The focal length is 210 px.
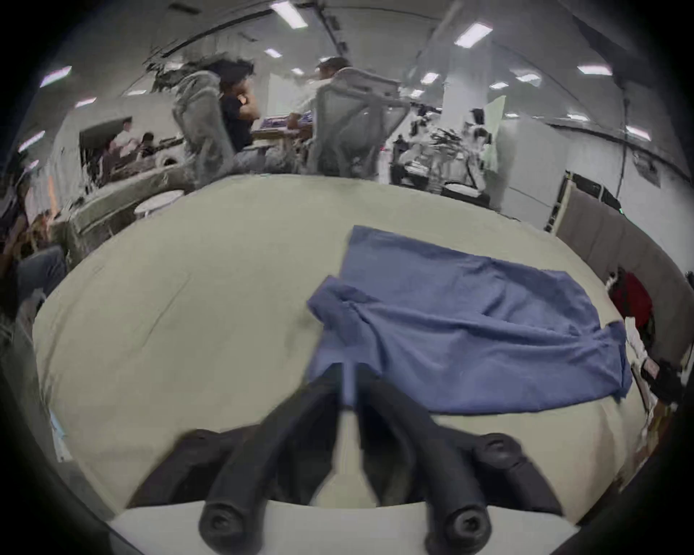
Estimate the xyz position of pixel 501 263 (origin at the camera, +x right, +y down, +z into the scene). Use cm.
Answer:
(32.4, -3.1, 35.7)

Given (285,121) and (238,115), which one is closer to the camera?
(238,115)

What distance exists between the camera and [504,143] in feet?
7.11

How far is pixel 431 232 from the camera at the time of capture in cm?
48.0

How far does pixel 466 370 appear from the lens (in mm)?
176

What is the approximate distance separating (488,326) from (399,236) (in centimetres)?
24.6

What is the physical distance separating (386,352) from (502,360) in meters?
0.14

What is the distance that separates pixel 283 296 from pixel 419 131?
144.04 inches

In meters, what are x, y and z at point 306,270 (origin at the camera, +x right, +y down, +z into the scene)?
(-0.061, -0.011, 0.305)

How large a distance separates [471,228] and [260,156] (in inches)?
49.31

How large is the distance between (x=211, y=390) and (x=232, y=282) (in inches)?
6.37

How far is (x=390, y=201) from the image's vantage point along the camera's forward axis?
0.66m

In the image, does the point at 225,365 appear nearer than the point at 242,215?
Yes

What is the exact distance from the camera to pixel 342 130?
0.86 m

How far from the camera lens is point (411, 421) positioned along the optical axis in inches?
2.42

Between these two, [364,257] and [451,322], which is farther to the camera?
[364,257]

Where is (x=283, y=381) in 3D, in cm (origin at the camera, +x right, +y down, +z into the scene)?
(-5.7, 9.3, 16.5)

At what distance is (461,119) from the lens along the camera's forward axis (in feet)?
12.26

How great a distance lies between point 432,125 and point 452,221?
333.2 centimetres

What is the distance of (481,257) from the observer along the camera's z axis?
376 millimetres

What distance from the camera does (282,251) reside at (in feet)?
1.13

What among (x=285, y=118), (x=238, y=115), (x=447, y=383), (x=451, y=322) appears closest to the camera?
(x=447, y=383)

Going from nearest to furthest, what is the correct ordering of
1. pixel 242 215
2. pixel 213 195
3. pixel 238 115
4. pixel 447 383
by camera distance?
1. pixel 447 383
2. pixel 242 215
3. pixel 213 195
4. pixel 238 115
